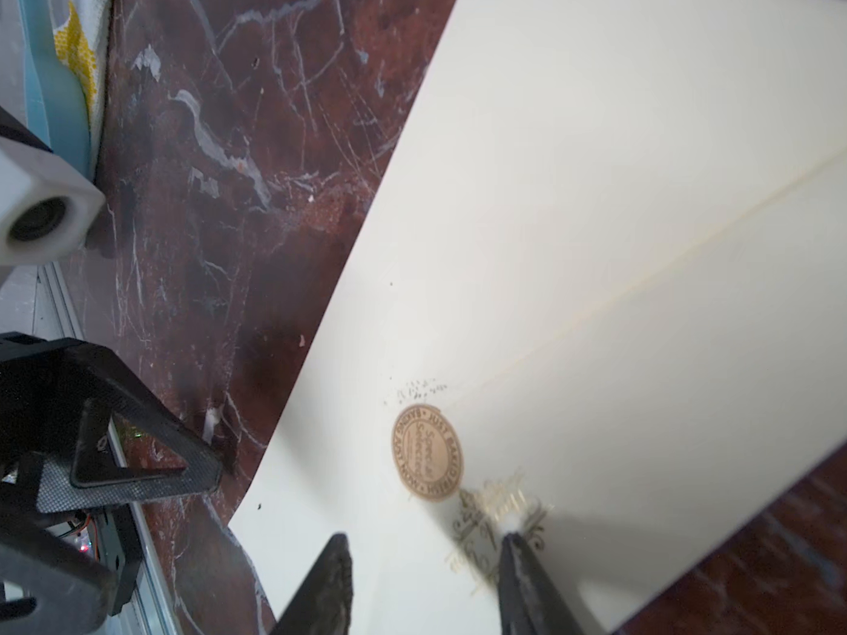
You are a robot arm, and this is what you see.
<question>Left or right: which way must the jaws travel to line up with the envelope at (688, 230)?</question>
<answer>right</answer>
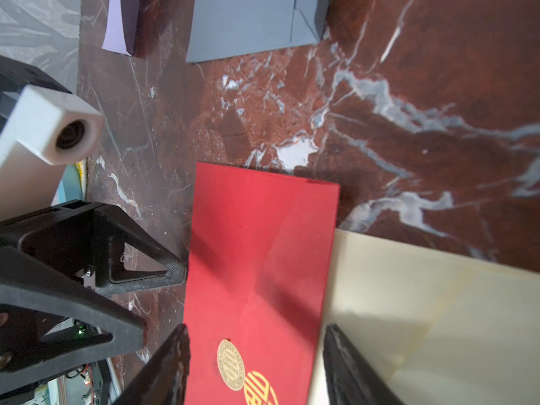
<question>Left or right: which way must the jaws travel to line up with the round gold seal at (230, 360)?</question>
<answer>left</answer>
